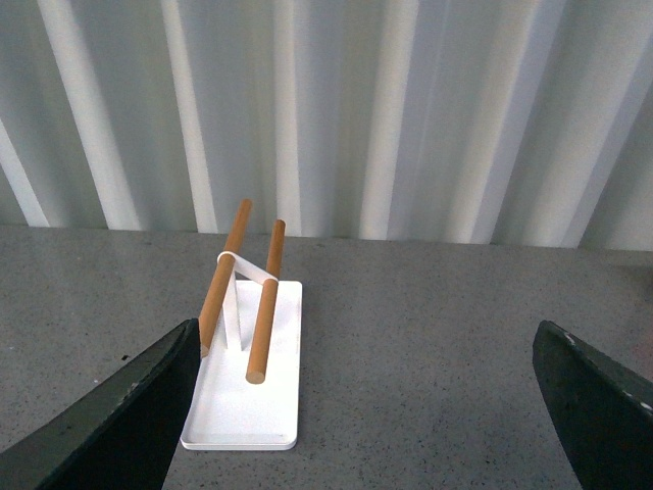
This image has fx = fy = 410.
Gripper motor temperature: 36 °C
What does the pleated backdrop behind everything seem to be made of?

Fabric, like a curtain

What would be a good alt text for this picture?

A white stand holding two slanted brown rods sits on a dark grey surface in front of a pale, pleated backdrop, with black gripper fingers at the sides.

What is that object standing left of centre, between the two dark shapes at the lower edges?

It's a white stand with a flat base and a short post, holding two brown rods at a slant.

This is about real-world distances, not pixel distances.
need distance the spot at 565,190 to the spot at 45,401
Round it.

My estimate is 76 centimeters.

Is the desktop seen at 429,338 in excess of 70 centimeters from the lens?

nope

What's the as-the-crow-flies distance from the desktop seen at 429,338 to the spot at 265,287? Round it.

It's about 23 centimeters.

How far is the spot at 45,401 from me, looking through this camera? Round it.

The spot at 45,401 sits about 40 centimeters away.

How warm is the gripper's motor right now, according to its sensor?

The gripper motor is at 36 °C.

